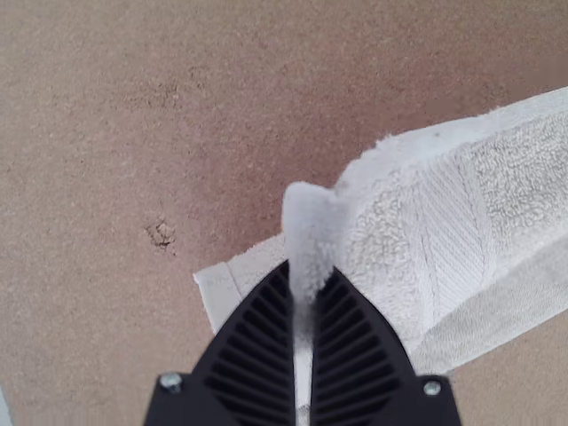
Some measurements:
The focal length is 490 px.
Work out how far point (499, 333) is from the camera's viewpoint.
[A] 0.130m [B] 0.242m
B
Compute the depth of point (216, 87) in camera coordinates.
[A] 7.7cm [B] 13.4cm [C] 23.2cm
C
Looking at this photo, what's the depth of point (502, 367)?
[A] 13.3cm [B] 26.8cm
B
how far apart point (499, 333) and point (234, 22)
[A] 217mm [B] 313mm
A
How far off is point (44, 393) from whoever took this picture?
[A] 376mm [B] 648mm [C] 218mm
C
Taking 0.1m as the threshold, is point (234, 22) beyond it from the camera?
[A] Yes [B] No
A
